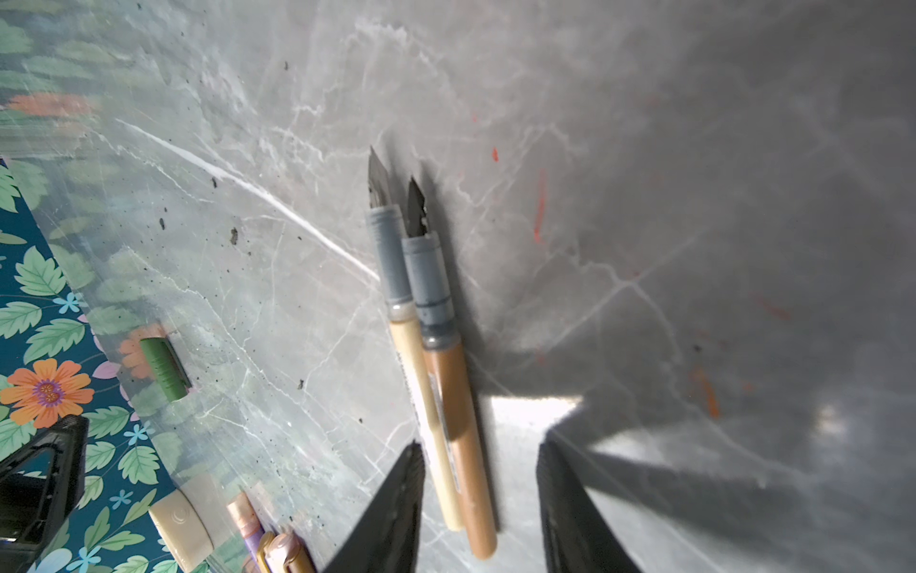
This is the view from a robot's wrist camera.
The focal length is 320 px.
In this view, is the cream pen at column 422, row 376 located to the left of the fingertips?
yes

Does the gripper's current heading pass within 3 centimetres of the brown pen at column 457, row 397?
yes

